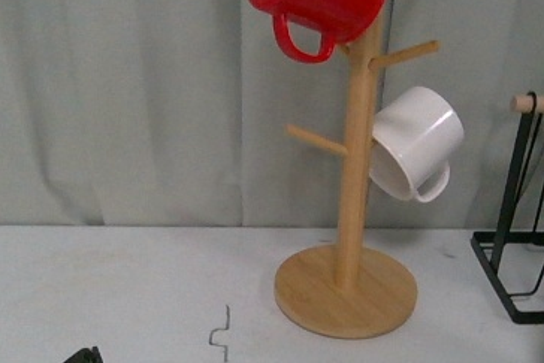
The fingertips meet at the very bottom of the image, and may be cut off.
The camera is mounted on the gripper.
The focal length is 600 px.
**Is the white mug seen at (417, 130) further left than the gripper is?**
no

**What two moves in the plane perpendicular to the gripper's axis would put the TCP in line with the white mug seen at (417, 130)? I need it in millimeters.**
94 millimeters to the right and 91 millimeters down

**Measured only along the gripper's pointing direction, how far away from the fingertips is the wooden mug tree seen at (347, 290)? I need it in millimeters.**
337 millimeters

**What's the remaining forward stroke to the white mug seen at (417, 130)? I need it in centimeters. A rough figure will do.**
35 centimeters

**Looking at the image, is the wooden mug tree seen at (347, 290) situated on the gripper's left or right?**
right

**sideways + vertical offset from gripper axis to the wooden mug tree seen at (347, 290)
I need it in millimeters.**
47 millimeters to the right and 230 millimeters down

